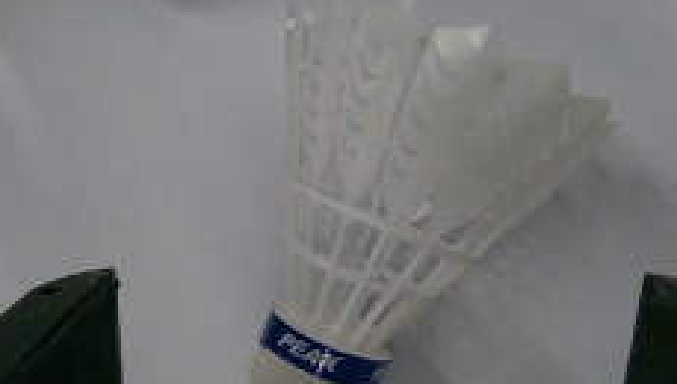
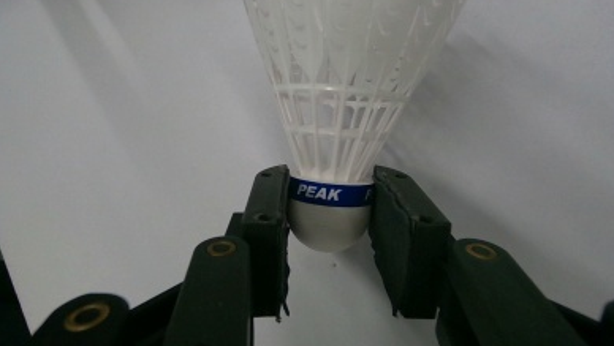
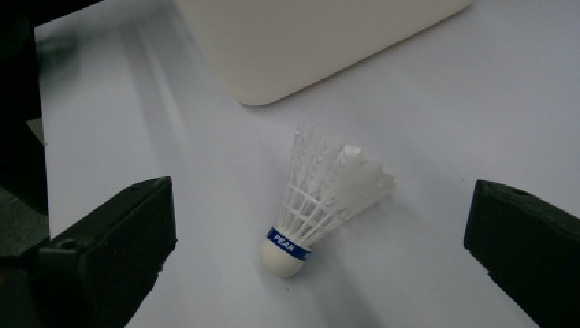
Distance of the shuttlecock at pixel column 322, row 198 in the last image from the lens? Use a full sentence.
The z-distance from the camera to the shuttlecock at pixel column 322, row 198 in the last image is 15 centimeters.
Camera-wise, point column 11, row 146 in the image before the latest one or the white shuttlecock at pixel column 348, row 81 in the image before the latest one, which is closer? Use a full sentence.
Between point column 11, row 146 in the image before the latest one and the white shuttlecock at pixel column 348, row 81 in the image before the latest one, the one more in the foreground is the white shuttlecock at pixel column 348, row 81 in the image before the latest one.
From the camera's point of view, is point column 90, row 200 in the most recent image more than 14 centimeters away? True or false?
true
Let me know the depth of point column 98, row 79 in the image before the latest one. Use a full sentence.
Seen from the camera, point column 98, row 79 in the image before the latest one lies at a depth of 18 centimeters.
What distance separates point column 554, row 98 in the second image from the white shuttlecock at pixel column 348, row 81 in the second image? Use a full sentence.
The real-world distance between point column 554, row 98 in the second image and the white shuttlecock at pixel column 348, row 81 in the second image is approximately 9 centimeters.
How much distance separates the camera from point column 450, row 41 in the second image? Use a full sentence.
The range from the camera to point column 450, row 41 in the second image is 13 centimeters.
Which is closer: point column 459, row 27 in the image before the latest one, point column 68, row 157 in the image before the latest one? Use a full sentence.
Comparing point column 459, row 27 in the image before the latest one and point column 68, row 157 in the image before the latest one, the smaller distance from the camera belongs to point column 459, row 27 in the image before the latest one.
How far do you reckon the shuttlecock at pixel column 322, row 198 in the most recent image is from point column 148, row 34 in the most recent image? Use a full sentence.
The distance of the shuttlecock at pixel column 322, row 198 in the most recent image from point column 148, row 34 in the most recent image is about 28 centimeters.
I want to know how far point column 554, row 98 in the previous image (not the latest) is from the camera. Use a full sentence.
Looking through the camera, point column 554, row 98 in the previous image (not the latest) is about 12 centimeters away.
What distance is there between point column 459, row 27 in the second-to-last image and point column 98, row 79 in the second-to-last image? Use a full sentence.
In the real scene, point column 459, row 27 in the second-to-last image and point column 98, row 79 in the second-to-last image are separated by 17 centimeters, point to point.
